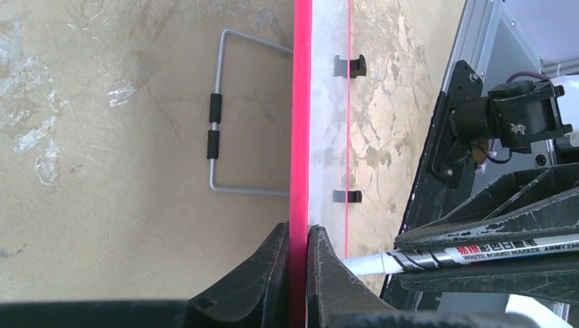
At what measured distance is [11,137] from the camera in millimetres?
263

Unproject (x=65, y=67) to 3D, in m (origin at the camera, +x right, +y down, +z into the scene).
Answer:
(-0.166, -0.072, 0.282)

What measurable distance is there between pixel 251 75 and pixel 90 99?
0.468 feet

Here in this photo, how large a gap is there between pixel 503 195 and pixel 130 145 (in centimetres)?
27.2

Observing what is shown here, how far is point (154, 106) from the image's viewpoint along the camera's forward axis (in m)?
0.31

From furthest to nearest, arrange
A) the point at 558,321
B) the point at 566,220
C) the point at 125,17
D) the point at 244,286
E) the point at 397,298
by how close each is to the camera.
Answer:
the point at 558,321 > the point at 397,298 > the point at 125,17 > the point at 566,220 > the point at 244,286

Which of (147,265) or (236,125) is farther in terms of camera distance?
(236,125)

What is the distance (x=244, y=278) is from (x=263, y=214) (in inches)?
10.76

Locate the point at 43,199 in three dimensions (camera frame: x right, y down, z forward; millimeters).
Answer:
(-176, 26, 270)

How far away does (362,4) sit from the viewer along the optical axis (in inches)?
17.84

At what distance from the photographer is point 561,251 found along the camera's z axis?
124mm

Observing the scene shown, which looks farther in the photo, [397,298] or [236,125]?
[397,298]

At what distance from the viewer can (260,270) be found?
94 mm

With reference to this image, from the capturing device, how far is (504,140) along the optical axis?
0.44 meters

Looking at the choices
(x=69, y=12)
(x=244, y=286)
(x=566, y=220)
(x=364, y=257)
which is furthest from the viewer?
(x=69, y=12)

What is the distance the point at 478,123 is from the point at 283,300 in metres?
0.48

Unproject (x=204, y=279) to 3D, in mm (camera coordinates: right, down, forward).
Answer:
(-76, 104, 326)

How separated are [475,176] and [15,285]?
0.58 meters

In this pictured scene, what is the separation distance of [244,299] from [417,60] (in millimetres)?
505

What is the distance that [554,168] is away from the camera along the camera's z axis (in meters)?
0.15

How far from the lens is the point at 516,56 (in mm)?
656

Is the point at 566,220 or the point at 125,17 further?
the point at 125,17

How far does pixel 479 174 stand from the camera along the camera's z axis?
0.57 m
